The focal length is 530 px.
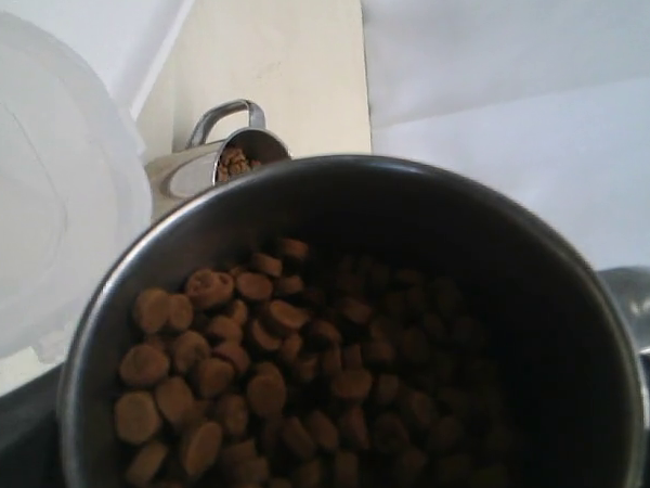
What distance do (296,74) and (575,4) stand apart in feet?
0.871

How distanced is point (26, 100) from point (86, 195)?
1.23 inches

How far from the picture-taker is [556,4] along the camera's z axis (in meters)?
0.494

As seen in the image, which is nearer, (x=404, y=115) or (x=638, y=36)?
(x=638, y=36)

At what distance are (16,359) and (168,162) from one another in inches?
5.61

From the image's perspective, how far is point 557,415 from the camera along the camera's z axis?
94 millimetres

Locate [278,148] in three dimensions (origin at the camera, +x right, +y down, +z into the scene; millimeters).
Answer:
(-31, -65, 360)

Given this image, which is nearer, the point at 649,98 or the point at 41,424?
the point at 41,424

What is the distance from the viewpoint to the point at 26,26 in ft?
0.427

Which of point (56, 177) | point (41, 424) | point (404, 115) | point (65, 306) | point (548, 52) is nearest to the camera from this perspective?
point (41, 424)

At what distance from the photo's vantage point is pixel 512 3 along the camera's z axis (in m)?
0.519

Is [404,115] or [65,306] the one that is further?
[404,115]

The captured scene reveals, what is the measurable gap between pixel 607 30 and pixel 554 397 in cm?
47.9

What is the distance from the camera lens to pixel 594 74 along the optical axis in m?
0.474

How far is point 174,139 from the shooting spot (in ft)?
1.256

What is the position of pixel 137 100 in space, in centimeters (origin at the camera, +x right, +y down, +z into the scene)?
(-12.2, -9.3, 34.7)

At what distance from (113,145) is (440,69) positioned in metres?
0.480

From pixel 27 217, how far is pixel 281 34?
15.09 inches

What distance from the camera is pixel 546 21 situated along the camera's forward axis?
0.499 metres

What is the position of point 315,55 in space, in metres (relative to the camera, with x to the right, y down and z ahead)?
(-0.010, -0.195, 0.547)

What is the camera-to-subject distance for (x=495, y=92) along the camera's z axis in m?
0.528

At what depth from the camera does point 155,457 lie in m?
0.088

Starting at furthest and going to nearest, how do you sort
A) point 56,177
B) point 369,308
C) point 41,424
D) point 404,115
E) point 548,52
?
1. point 404,115
2. point 548,52
3. point 56,177
4. point 369,308
5. point 41,424
